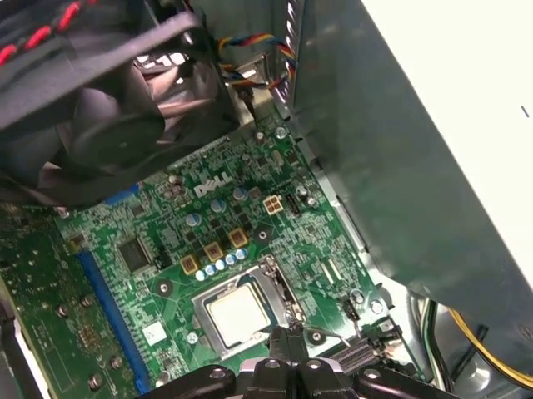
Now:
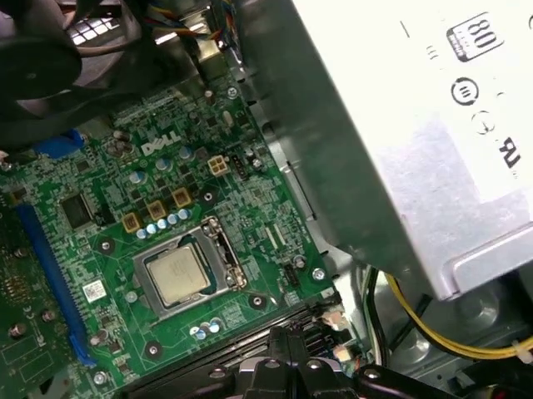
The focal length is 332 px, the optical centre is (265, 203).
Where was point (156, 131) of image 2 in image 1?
[208, 173]
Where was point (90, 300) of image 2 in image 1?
[150, 342]
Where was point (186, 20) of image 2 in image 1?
[241, 69]
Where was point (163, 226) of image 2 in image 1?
[221, 267]
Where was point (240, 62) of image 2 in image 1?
[285, 101]
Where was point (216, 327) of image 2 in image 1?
hidden
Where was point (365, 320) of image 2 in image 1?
[426, 351]
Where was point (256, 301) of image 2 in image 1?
[315, 336]
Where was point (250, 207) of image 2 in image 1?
[304, 243]
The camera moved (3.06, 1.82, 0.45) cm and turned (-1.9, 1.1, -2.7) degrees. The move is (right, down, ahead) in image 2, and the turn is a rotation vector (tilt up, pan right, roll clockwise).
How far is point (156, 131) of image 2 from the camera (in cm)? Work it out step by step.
In image 1: (208, 173)
Lens distortion: small
Corrected for the turn = (208, 173) rotated by (1.9, -1.1, 2.7) degrees = (203, 159)
Disparity in x = 203 - 156 = 47 px
Pixels from centre = 203 - 265 = -62 px
Depth = (focal length · move right - pixels from centre · move ahead) / disparity = (332 · 3.06 - (-62) · 0.45) / 47 = (1015.92 - (-27.9)) / 47 = 1043.82 / 47 = 22.2 cm
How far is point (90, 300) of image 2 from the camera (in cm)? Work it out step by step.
In image 1: (150, 342)
Lens distortion: small
Corrected for the turn = (150, 342) rotated by (1.9, -1.1, 2.7) degrees = (138, 325)
Disparity in x = 138 - 90 = 48 px
Pixels from centre = 138 - 265 = -127 px
Depth = (focal length · move right - pixels from centre · move ahead) / disparity = (332 · 3.06 - (-127) · 0.45) / 48 = (1015.92 - (-57.15)) / 48 = 1073.07 / 48 = 22.4 cm
